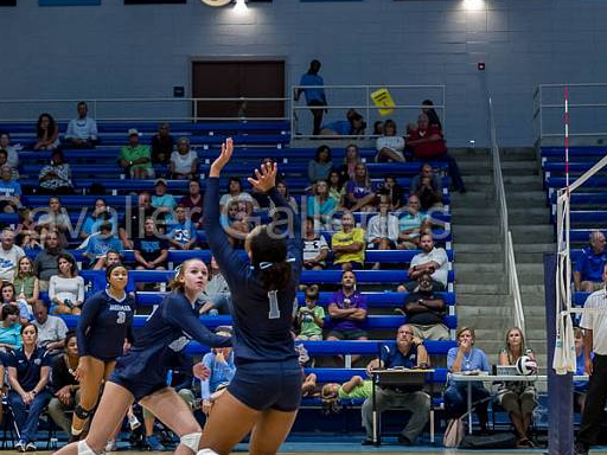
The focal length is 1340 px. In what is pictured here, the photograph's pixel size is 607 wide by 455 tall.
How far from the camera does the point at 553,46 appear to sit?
25.0 m

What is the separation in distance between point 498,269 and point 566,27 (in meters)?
6.73

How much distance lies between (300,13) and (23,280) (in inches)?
356

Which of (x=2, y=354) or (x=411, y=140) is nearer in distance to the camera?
(x=2, y=354)

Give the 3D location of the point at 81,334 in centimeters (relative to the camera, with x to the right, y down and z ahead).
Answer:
(-205, 99, 1228)

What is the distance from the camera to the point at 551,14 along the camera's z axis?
2513 cm

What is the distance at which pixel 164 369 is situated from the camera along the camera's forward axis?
9245 millimetres

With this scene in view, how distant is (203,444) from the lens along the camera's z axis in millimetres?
7299

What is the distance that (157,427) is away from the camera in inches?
626

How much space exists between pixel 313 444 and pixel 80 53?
12061 millimetres

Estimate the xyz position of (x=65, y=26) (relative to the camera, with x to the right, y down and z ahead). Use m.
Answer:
(-4.54, -3.84, 25.45)

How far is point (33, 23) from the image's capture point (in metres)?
25.5

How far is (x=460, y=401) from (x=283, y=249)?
9154 mm

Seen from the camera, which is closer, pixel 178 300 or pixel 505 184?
pixel 178 300

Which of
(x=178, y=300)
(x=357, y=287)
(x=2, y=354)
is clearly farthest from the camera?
(x=357, y=287)

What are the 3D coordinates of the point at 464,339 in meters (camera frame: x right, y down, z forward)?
(1.91, 1.33, 16.16)

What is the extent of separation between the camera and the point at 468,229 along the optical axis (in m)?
21.5

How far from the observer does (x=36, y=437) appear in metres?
16.3

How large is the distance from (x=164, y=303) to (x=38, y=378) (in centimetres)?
741

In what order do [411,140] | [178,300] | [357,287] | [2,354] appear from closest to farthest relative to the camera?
1. [178,300]
2. [2,354]
3. [357,287]
4. [411,140]

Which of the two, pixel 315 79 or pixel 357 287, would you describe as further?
pixel 315 79

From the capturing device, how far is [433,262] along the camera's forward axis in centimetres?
1843

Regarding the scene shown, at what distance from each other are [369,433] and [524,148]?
985 centimetres
